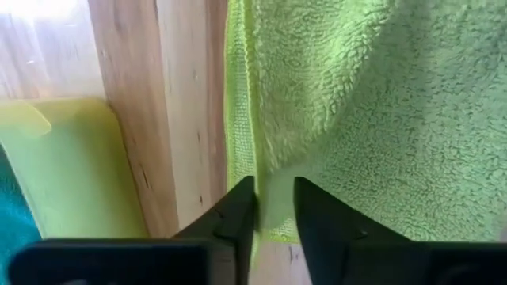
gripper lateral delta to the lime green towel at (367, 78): right: 1.6 in
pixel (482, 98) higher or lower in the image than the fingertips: higher
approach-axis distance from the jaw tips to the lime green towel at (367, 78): 1.0 in
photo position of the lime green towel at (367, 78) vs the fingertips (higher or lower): higher
